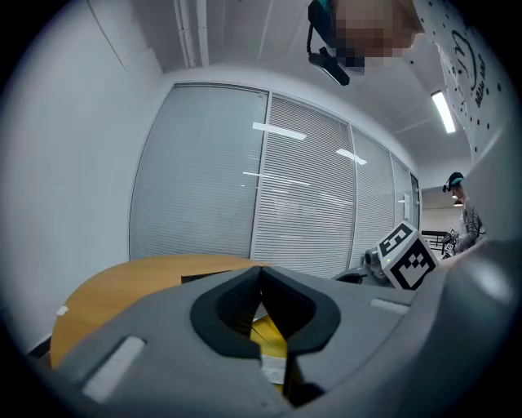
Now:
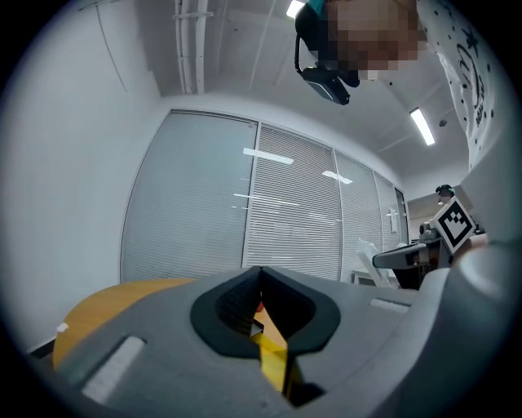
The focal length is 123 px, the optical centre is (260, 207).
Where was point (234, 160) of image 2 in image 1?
[243, 135]
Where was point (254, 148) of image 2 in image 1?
[264, 121]
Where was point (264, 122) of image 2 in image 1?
[276, 91]
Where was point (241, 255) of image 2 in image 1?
[250, 234]
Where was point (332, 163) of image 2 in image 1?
[348, 140]
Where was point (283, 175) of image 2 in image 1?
[295, 151]
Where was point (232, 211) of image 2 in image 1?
[242, 190]
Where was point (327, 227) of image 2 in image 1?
[340, 208]
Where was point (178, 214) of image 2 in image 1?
[185, 191]
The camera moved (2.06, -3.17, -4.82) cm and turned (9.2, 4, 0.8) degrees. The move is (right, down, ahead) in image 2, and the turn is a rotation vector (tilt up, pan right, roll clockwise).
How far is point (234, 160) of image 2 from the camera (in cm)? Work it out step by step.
Match in image 1: (243, 135)
Lens distortion: too large to triangulate
Estimated depth ≈ 113.3 cm
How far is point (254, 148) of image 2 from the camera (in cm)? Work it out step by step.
Match in image 1: (264, 121)
Lens distortion: too large to triangulate
Estimated depth ≈ 122.1 cm
